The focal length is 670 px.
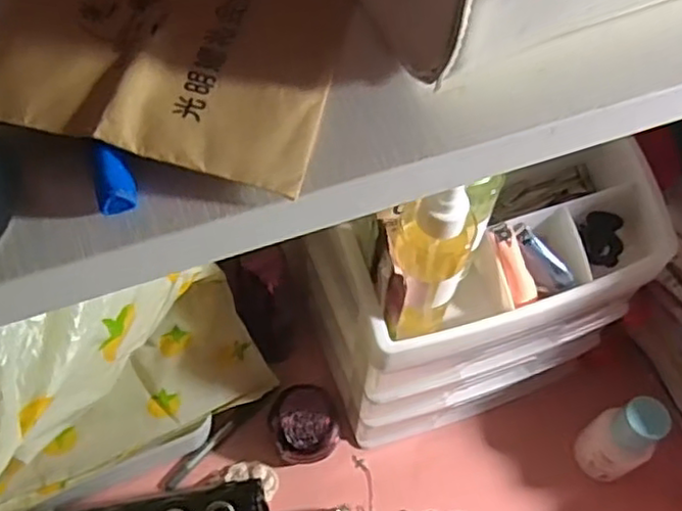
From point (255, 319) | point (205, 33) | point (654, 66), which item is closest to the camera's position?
point (205, 33)

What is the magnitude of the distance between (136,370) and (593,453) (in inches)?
15.21

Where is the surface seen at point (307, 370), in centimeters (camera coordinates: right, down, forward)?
(-3.3, 11.6, 67.0)

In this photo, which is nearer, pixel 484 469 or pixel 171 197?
pixel 171 197

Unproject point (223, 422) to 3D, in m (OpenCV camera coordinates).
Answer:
(-0.110, 0.155, 0.619)

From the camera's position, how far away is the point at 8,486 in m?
0.518

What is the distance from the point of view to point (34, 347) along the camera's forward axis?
0.820 ft

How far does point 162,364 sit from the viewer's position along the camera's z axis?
0.510m

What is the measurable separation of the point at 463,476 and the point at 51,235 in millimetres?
532

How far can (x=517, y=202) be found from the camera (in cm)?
51.2

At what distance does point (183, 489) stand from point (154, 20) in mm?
510

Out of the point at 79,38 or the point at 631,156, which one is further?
the point at 631,156

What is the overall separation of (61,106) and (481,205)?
0.297 m

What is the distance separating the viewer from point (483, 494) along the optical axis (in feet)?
1.983

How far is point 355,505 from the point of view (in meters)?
0.592

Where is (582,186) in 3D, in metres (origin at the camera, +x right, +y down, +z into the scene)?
(0.191, -0.055, 0.528)

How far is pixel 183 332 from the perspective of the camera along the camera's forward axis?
0.501 meters

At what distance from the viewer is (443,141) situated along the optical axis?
0.580ft

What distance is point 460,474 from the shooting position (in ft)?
2.017

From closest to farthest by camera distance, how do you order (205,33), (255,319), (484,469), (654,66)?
(205,33) < (654,66) < (255,319) < (484,469)

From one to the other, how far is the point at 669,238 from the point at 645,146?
98mm

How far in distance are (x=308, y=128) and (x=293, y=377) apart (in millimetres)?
528
